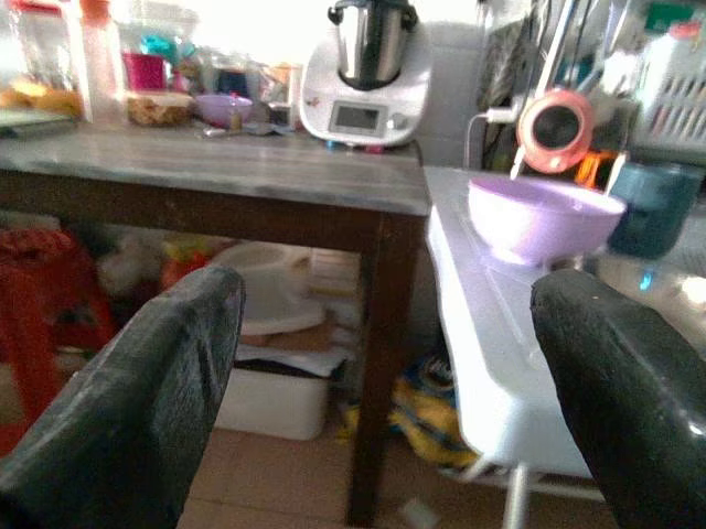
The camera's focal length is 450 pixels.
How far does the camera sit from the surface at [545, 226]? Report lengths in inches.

14.7 inches

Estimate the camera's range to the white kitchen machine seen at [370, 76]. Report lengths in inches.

38.6 inches

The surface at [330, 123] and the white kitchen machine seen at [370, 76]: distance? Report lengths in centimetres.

14.1 centimetres

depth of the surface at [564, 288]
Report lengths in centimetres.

8.8 centimetres

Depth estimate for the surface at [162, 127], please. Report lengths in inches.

39.7 inches

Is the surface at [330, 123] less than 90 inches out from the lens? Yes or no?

yes

